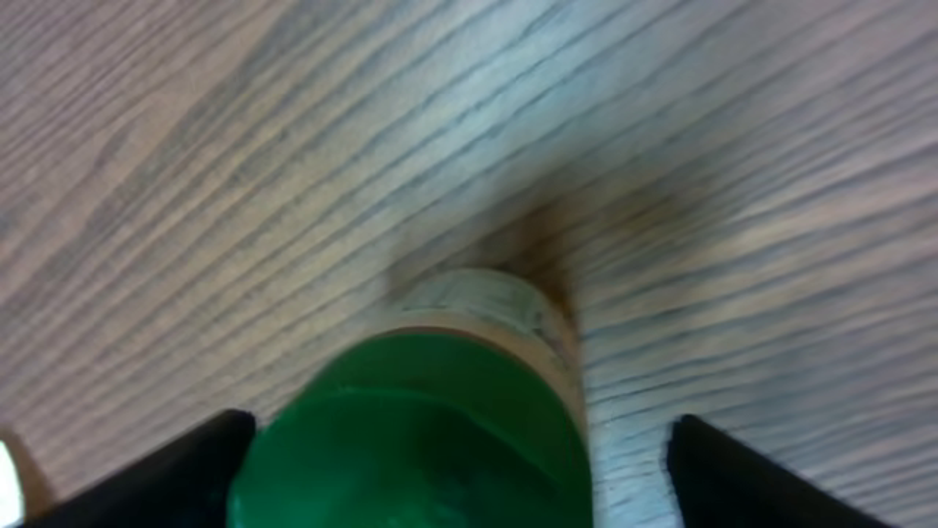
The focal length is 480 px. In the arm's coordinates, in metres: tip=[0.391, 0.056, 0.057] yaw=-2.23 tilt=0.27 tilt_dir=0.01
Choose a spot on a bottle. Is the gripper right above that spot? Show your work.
Bottle: at (428, 437)
Spot straight below the gripper: (499, 328)
Offset right in the picture ≈ -0.001 m
Offset up in the picture ≈ 0.014 m (measured in the arm's xy plane; from this camera angle, the point appears below the landing spot)
Picture right, in the arm's axes = (cos(yaw), sin(yaw)) = (cos(-2.23), sin(-2.23)) = (-0.612, -0.790)
Picture up, in the arm's axes = (-sin(yaw), cos(yaw)) = (0.790, -0.612)
Move = offset right × picture right + offset up × picture up = -0.001 × (-0.612, -0.790) + 0.014 × (0.790, -0.612) = (0.012, -0.008) m
Target = tip + move = (0.391, 0.056) + (0.012, -0.008) = (0.403, 0.048) m
Length of the move = √(0.012² + (-0.008)²) = 0.014 m
Lined up (within 0.02 m)? 0.014 < 0.02, so yes
